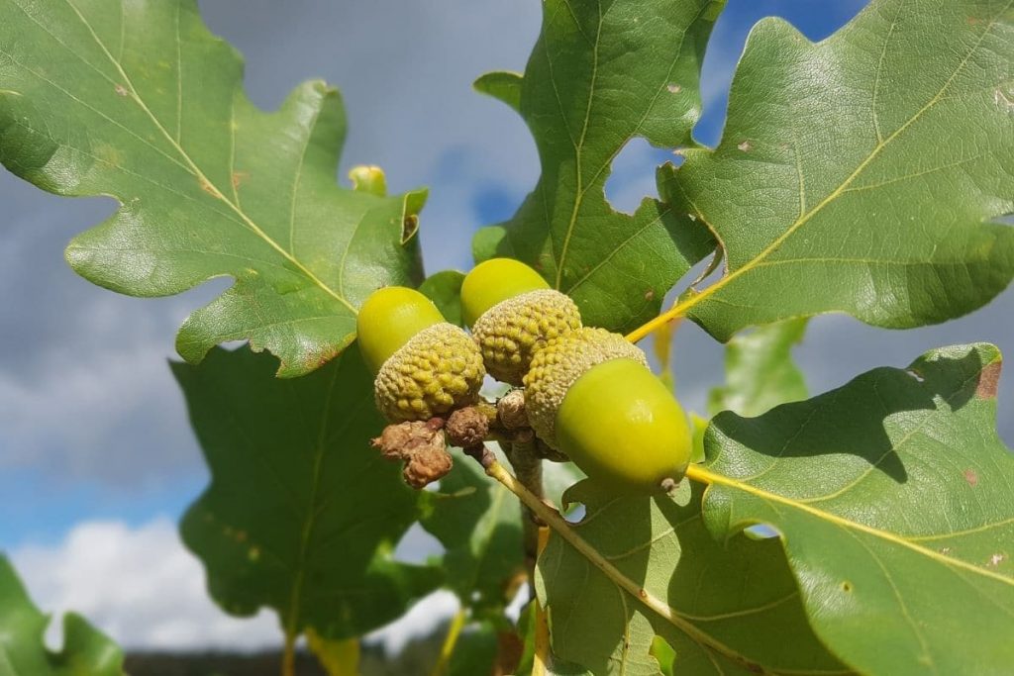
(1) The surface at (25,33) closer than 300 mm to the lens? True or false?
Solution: true
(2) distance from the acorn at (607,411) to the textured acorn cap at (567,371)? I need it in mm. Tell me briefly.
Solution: Straight line: 11 mm.
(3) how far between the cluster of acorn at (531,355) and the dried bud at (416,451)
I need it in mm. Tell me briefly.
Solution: Roughly 20 mm.
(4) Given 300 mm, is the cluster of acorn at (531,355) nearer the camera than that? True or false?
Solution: true
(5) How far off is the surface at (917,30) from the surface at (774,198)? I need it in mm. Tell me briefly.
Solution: I get 28 mm.
